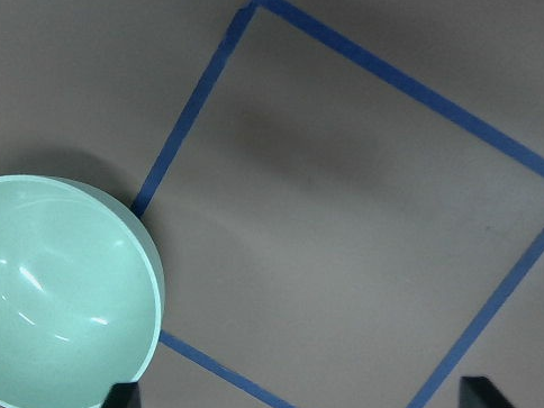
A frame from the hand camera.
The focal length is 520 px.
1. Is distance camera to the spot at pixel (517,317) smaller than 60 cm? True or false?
True
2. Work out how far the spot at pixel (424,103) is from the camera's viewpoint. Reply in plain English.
The spot at pixel (424,103) sits 32.1 cm from the camera.
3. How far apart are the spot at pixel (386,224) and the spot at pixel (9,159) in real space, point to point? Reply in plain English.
Between the spot at pixel (386,224) and the spot at pixel (9,159), the distance is 25.5 cm.
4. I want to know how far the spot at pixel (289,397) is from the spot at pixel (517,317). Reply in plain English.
The 3D distance between the spot at pixel (289,397) and the spot at pixel (517,317) comes to 16.3 cm.
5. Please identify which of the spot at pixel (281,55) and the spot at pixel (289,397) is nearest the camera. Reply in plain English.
When the spot at pixel (281,55) and the spot at pixel (289,397) are compared by distance to the camera, the closer is the spot at pixel (281,55).
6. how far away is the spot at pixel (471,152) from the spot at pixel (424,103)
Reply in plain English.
The distance separating the spot at pixel (424,103) and the spot at pixel (471,152) is roughly 4.2 cm.
